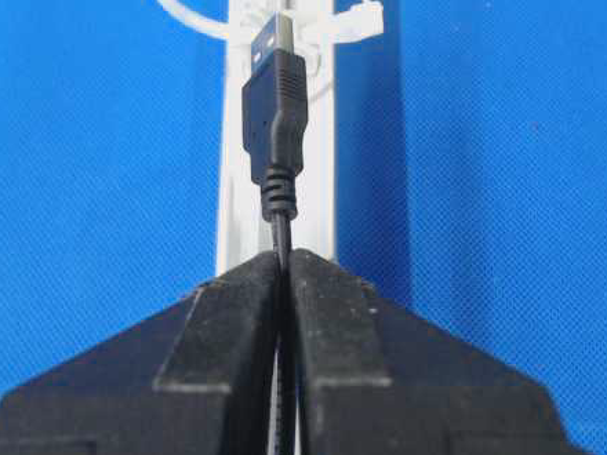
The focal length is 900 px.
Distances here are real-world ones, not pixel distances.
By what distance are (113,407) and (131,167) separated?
6.80 inches

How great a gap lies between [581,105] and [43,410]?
22.0 cm

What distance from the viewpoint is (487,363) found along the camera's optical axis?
0.102 m

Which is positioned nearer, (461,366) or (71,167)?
(461,366)

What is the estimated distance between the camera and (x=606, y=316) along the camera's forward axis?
9.57 inches

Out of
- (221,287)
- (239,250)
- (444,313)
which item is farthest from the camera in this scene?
(444,313)

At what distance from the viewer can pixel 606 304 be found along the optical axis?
9.63 inches

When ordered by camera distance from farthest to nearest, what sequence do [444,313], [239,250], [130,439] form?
[444,313]
[239,250]
[130,439]

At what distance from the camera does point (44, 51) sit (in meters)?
0.273

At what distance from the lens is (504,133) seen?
26.6cm

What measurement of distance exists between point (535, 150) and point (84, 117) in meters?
0.133

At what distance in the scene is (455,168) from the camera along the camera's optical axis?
0.855 ft

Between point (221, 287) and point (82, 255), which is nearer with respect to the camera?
point (221, 287)

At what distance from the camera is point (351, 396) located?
89 millimetres

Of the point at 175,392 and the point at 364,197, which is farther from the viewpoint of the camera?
the point at 364,197

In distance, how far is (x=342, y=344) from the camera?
105 millimetres

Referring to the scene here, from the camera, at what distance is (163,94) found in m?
0.268

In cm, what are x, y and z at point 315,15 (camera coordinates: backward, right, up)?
(-23.8, 0.3, 5.6)

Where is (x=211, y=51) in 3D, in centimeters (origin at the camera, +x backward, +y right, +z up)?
(-27.5, -2.8, 5.4)

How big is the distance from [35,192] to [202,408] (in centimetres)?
17.6

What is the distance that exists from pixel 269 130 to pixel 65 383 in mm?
66

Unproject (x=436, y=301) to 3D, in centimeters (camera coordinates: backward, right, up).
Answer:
(-24.3, 3.6, -2.0)
